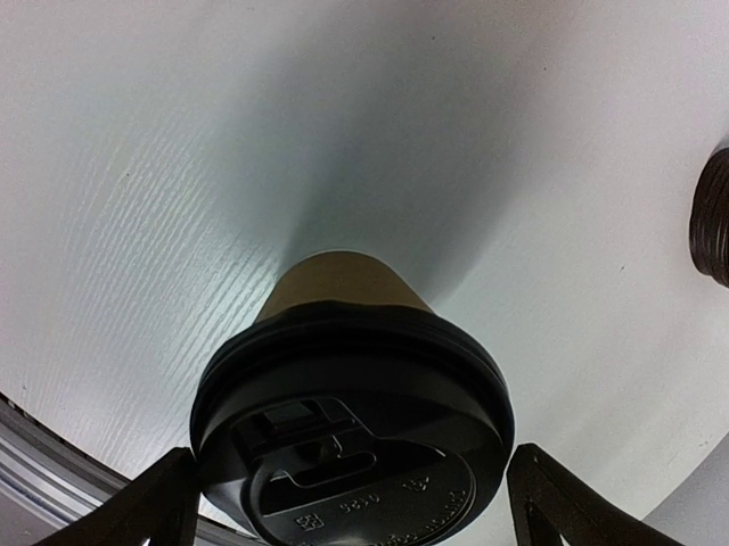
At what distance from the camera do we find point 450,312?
0.190m

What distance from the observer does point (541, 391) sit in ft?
0.711

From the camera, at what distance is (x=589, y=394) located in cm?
22.4

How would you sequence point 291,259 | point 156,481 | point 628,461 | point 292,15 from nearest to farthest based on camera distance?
1. point 156,481
2. point 292,15
3. point 291,259
4. point 628,461

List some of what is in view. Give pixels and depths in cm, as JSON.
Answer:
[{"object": "black dome lid", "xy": [353, 438], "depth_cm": 7.5}]

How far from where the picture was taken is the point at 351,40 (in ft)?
0.465

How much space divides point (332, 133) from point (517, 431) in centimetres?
21.1

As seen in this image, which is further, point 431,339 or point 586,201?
point 586,201

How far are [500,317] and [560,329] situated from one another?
4.3cm

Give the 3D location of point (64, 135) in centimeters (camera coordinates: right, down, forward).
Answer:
(-13.7, -6.5, 14.0)

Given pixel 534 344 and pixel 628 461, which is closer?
pixel 534 344

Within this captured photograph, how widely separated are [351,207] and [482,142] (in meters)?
0.066

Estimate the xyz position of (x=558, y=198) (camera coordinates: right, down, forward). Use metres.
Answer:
(0.100, -0.037, 0.174)

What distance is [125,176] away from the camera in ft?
0.497

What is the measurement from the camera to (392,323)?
0.083 m

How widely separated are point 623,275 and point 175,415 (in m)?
0.273

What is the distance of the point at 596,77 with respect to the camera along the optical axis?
0.153 m

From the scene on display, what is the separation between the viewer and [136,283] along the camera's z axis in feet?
0.555
